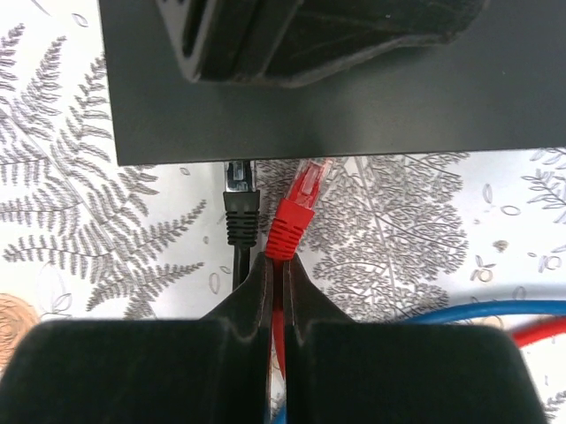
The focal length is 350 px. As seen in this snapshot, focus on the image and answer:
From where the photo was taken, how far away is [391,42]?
0.267ft

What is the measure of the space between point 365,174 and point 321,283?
0.051 metres

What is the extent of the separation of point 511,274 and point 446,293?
29mm

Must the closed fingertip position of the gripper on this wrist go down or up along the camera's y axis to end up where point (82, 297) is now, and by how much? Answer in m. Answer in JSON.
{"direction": "down", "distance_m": 0.019}

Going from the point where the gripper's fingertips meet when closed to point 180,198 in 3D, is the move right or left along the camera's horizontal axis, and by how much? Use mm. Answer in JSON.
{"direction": "left", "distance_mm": 43}

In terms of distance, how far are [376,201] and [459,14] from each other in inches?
2.98

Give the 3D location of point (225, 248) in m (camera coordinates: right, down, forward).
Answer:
(-0.026, 0.014, 0.154)

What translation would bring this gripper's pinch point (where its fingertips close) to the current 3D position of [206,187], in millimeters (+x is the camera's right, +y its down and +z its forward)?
(-32, -31, 0)

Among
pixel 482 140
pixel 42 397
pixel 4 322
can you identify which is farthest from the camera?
pixel 4 322

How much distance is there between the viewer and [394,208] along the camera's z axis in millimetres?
146

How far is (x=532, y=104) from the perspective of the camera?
110 mm

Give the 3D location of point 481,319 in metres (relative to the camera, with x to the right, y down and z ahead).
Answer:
(0.088, 0.046, 0.153)

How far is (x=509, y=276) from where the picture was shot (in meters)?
0.149

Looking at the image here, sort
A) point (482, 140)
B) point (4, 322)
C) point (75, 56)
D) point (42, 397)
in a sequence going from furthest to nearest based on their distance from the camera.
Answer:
point (4, 322) > point (75, 56) > point (482, 140) > point (42, 397)

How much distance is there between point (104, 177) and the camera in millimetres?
151

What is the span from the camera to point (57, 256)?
0.521 ft

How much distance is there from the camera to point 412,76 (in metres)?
0.108

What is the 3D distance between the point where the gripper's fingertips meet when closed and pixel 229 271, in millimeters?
24

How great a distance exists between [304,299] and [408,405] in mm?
63

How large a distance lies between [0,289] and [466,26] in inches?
8.43

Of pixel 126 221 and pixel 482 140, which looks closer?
pixel 482 140

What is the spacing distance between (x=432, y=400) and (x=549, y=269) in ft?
0.511

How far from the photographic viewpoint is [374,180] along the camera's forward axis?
14.5 cm

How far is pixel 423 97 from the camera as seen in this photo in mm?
109

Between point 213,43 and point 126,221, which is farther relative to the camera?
point 126,221

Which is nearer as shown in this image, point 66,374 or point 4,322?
point 66,374

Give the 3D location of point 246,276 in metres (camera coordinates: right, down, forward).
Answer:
(-0.015, 0.025, 0.142)
